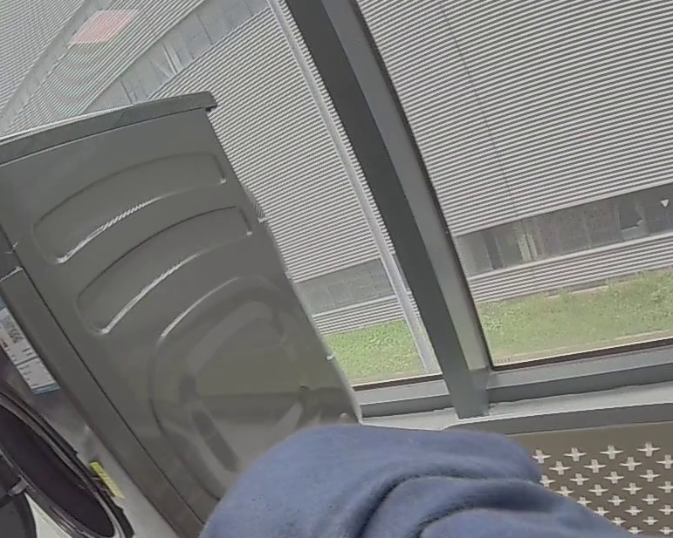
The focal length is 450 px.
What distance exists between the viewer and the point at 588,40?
2.467 feet

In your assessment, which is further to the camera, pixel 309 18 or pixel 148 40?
pixel 148 40

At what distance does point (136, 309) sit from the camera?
46.6 cm

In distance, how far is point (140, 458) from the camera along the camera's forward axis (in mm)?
416

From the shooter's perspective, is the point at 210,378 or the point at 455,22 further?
the point at 455,22

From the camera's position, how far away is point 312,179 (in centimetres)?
106.1

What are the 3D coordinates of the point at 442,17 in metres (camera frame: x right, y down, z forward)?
(0.204, -0.498, 0.839)

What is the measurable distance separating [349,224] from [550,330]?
53.3 cm

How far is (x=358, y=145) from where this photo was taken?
84.7 centimetres

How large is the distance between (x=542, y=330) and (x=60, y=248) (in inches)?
38.49

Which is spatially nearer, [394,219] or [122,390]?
[122,390]

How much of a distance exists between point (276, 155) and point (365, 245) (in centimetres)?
29.8

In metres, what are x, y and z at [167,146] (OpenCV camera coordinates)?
(-0.214, -0.161, 0.564)

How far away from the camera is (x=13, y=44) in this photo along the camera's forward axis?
1.25m

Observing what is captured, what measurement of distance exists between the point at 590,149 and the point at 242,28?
2.522 ft

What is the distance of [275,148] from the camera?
1.06 m

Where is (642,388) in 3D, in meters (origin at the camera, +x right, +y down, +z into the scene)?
(0.672, 0.240, 0.856)

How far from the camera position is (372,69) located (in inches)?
34.38

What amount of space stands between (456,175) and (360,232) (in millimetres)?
255

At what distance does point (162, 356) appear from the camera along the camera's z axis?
475mm

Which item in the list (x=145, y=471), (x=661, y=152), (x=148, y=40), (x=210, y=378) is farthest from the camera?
(x=148, y=40)

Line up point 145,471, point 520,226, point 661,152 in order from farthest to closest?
1. point 520,226
2. point 661,152
3. point 145,471

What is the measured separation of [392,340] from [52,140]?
3.014 feet
